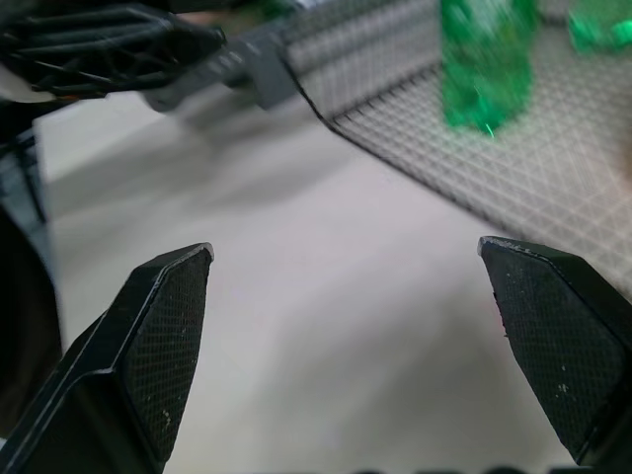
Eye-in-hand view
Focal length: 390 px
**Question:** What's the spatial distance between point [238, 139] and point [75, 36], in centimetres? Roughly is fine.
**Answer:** Approx. 23 centimetres

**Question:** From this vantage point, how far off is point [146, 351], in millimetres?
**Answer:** Approx. 63 millimetres

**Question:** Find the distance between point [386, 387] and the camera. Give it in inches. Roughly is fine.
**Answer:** Approx. 6 inches

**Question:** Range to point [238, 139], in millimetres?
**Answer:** Approx. 349 millimetres

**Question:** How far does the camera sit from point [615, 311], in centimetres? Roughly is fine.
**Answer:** Approx. 6 centimetres

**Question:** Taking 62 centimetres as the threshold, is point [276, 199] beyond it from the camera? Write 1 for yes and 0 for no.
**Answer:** 0

